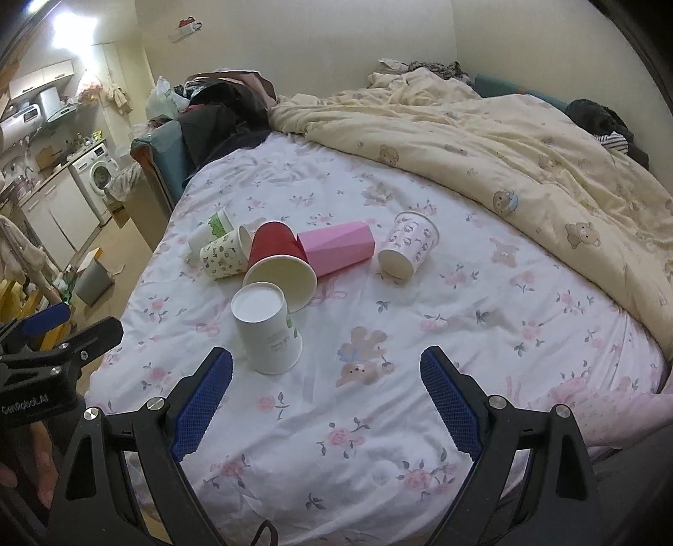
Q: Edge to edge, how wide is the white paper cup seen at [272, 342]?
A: About 2.0 inches, judging by the image.
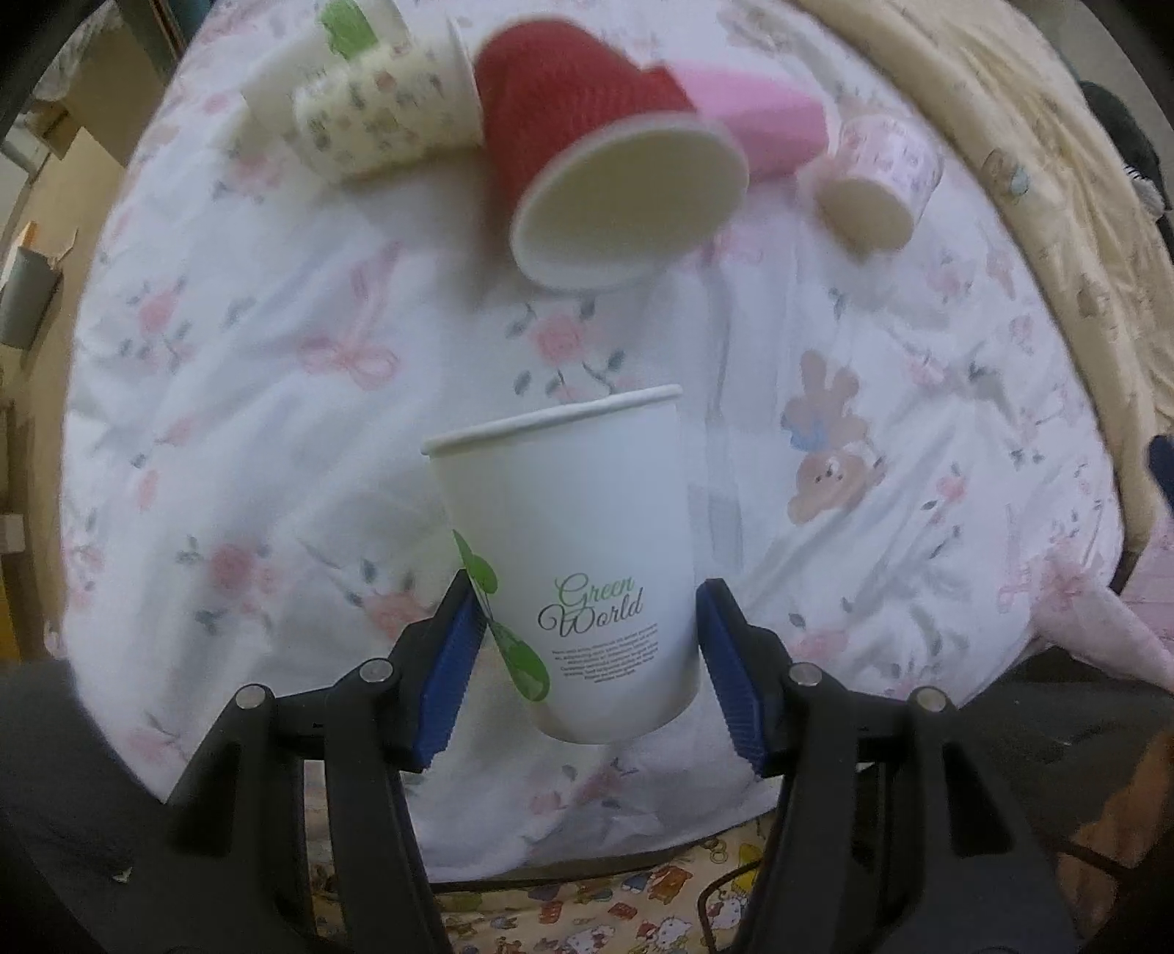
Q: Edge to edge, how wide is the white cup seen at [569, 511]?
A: About 1.9 inches, judging by the image.
